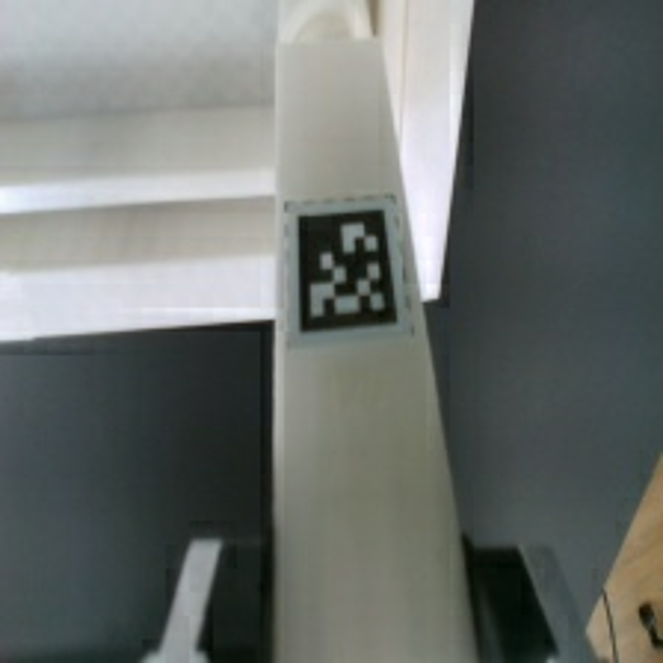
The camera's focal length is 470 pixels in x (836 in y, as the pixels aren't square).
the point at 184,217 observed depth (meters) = 0.189
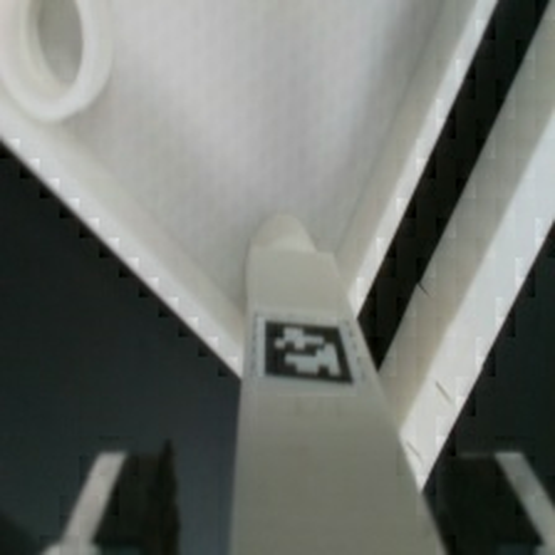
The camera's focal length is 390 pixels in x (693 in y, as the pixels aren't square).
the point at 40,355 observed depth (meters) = 0.176
